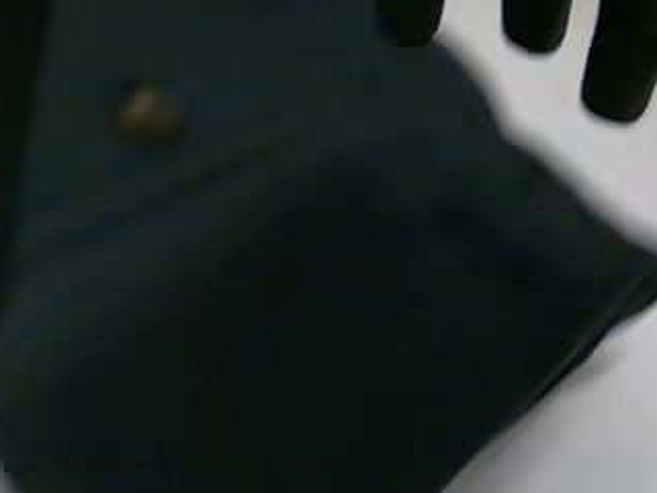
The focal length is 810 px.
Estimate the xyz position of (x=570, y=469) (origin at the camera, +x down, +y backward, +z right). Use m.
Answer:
(0.070, -0.246, 0.076)

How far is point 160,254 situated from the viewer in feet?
0.789

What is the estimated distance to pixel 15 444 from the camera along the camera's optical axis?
18.9cm

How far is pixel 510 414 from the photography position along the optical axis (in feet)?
0.822

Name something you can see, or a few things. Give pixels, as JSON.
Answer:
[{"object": "button", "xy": [146, 111]}]

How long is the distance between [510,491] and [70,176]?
0.167 meters

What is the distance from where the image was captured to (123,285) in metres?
0.234

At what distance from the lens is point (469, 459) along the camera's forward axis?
227mm

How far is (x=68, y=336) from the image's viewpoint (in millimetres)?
217

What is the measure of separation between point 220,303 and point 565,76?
33.1 centimetres

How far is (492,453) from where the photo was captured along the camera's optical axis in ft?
0.775

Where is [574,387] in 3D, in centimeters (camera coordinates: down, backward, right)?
(5.0, -27.6, 8.7)

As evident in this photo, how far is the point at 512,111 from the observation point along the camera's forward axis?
0.423m

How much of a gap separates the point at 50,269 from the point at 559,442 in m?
0.164
